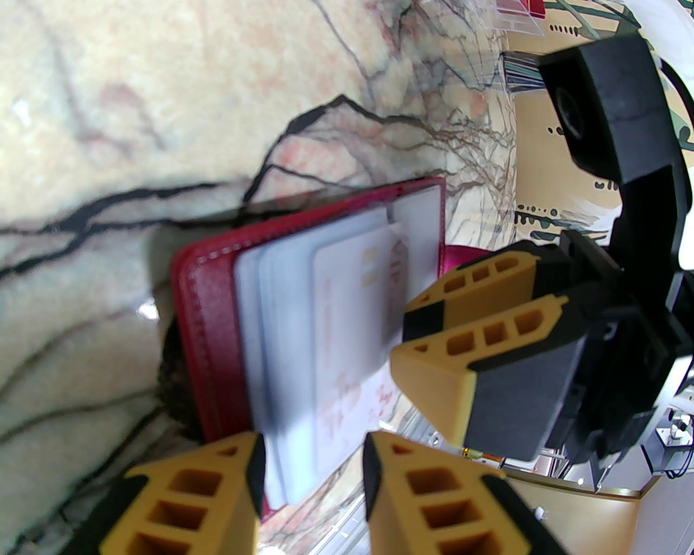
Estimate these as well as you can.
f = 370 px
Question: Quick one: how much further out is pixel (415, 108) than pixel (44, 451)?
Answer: 10.1 cm

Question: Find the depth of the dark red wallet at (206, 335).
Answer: 7.1 cm

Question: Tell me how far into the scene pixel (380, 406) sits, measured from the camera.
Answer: 14.7 cm

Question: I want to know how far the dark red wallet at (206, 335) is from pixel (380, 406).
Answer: 10.2 cm

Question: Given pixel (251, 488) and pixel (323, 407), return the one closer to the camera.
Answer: Pixel (251, 488)

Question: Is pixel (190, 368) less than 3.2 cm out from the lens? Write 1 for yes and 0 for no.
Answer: 0

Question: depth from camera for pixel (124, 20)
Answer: 4.7 cm

